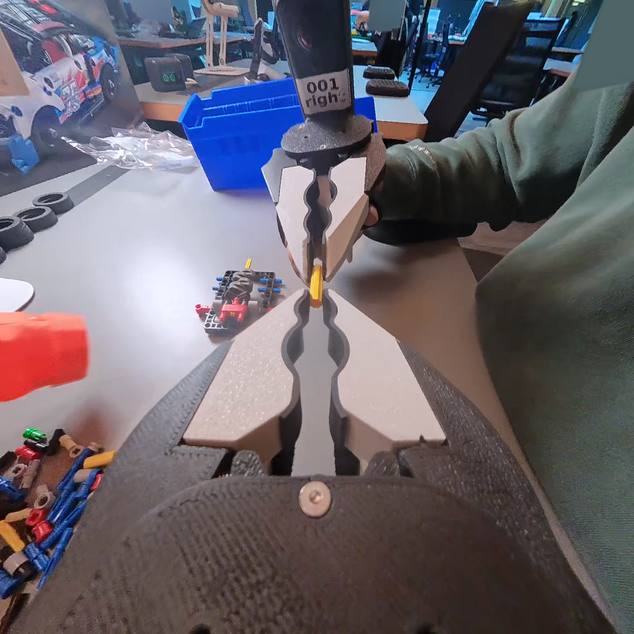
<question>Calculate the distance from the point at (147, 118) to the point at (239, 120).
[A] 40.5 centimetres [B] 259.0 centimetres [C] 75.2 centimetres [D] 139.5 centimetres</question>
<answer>[A] 40.5 centimetres</answer>
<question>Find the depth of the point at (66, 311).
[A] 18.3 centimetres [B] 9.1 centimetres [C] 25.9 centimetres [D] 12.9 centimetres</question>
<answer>[C] 25.9 centimetres</answer>
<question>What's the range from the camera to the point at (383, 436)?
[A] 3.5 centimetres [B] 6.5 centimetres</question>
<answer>[B] 6.5 centimetres</answer>
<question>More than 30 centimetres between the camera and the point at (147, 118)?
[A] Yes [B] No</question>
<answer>[A] Yes</answer>
